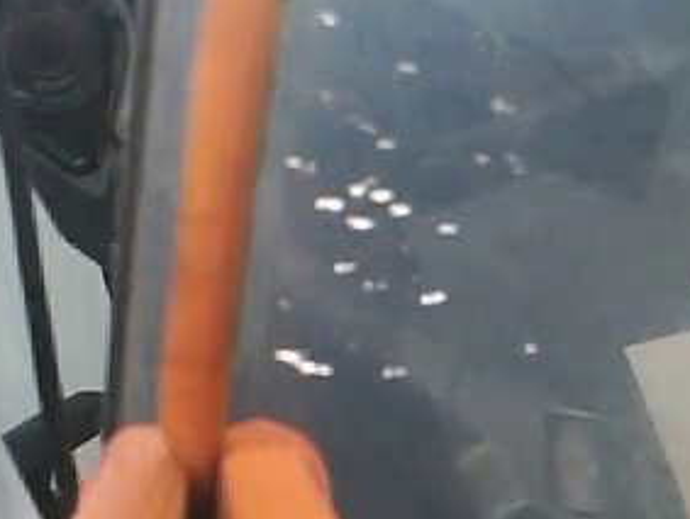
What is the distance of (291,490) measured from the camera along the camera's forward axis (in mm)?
101

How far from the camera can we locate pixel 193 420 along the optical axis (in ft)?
0.354

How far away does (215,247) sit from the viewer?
0.106 m

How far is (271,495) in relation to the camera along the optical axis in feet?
0.330
